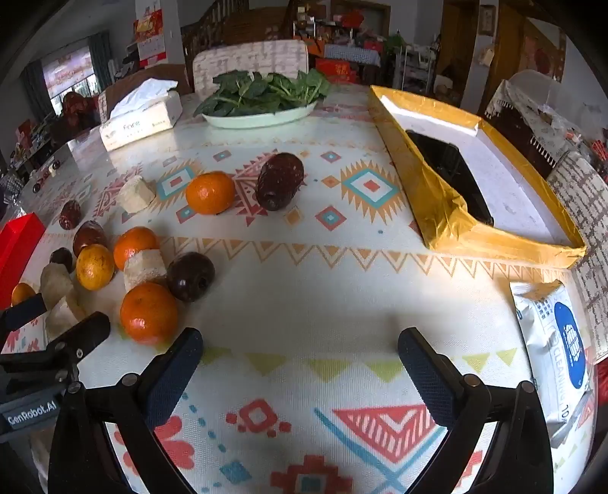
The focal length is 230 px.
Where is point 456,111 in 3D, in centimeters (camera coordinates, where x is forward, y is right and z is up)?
(28.1, 27.9, 27.0)

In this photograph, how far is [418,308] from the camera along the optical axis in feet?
0.41

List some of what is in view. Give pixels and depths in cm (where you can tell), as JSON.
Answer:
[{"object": "date", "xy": [279, 181], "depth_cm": 15.3}, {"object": "gold box", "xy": [437, 198], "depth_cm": 12.9}, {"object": "wipes pack", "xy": [555, 350]}, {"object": "orange", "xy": [149, 312], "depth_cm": 9.6}, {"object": "patterned worktop", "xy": [304, 289], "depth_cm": 13.3}]

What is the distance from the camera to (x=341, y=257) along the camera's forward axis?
145mm

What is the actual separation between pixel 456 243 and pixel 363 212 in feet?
0.24

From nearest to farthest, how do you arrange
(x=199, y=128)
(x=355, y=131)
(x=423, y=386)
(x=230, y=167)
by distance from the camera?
(x=423, y=386), (x=230, y=167), (x=355, y=131), (x=199, y=128)

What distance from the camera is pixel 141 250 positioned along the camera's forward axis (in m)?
0.12

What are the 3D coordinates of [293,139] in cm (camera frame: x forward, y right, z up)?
(24.0, -0.8, 14.0)

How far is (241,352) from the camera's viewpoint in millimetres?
112

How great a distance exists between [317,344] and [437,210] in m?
0.11

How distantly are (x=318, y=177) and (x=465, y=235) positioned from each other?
0.13 meters

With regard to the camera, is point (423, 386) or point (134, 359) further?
point (134, 359)

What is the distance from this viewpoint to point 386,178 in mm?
197

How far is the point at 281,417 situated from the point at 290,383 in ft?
0.06

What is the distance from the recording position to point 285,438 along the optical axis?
86mm

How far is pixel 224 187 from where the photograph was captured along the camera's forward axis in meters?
0.15

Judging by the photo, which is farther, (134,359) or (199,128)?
(199,128)

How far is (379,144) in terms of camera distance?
0.24 metres
